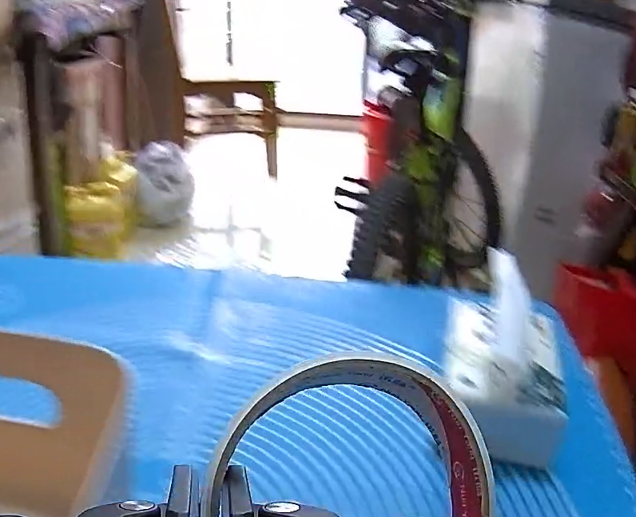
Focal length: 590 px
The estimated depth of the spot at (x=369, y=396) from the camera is 45.3 cm.
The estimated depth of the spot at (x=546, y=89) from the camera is 133.9 cm.
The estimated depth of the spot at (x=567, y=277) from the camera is 112.0 cm.
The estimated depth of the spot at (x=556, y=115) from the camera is 135.7 cm.
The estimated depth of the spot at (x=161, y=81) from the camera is 202.4 cm.
